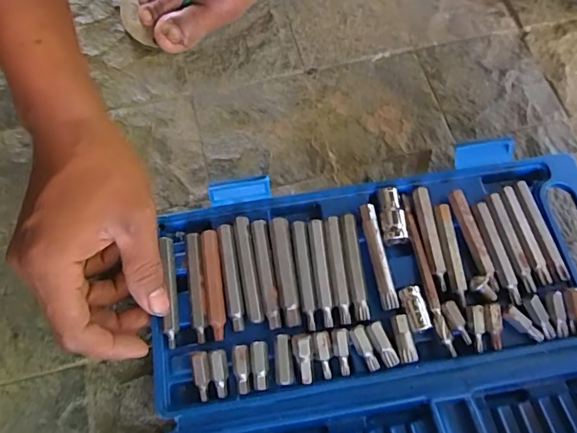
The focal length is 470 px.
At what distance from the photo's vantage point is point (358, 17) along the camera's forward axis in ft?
1.444

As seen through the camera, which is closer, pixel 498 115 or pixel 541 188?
pixel 541 188

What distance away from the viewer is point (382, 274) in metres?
0.316

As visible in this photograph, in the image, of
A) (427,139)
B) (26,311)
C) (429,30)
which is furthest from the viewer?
(429,30)

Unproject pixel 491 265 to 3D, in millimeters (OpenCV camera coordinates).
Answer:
(136, 33, 317)

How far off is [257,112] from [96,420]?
257 mm

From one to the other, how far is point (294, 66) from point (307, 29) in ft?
0.150

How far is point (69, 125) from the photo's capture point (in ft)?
0.893

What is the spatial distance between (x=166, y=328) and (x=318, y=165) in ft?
0.560

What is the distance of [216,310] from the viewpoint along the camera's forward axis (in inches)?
12.04

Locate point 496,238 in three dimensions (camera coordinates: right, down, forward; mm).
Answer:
(142, 15, 322)

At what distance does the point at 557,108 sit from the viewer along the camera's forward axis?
40.4cm

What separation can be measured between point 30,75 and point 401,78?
0.289 meters

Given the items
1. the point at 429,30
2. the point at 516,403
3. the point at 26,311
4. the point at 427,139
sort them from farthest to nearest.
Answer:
the point at 429,30, the point at 427,139, the point at 26,311, the point at 516,403

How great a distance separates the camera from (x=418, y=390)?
28.7 cm

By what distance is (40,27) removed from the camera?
10.61 inches

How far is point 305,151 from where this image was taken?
0.385 meters

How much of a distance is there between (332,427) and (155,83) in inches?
12.20

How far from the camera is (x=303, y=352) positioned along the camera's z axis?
11.41 inches

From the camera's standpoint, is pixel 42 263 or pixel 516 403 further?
pixel 516 403

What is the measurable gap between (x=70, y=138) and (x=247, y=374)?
0.572 ft

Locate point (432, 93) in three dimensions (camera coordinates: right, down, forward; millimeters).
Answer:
(124, -105, 406)

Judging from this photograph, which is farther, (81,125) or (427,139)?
(427,139)
